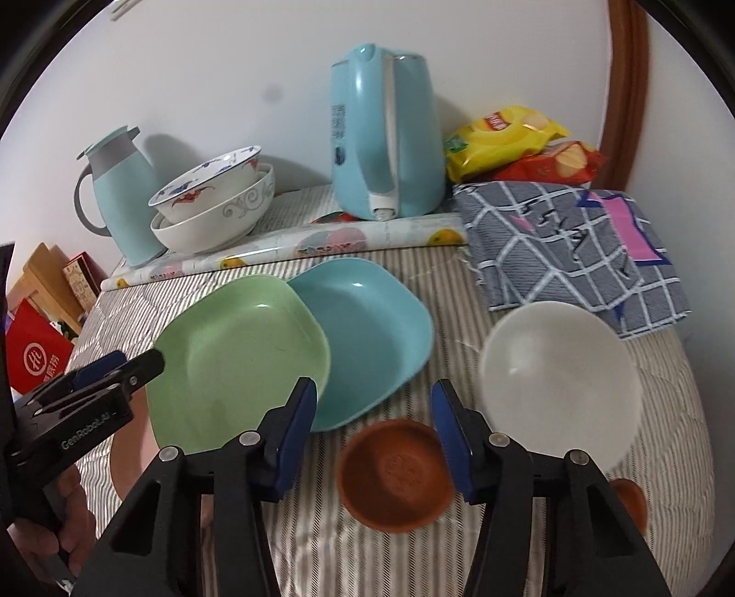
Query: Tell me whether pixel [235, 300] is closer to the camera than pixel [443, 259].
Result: Yes
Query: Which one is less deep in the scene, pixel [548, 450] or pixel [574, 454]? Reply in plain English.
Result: The closer one is pixel [574, 454].
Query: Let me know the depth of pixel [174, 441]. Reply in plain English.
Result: Roughly 14.2 cm from the viewpoint.
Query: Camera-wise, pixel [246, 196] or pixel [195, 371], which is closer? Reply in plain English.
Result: Pixel [195, 371] is in front.
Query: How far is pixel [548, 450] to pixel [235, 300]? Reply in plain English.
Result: 27.3 cm or so.
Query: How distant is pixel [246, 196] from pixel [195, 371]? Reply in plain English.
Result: Close to 20.6 cm.
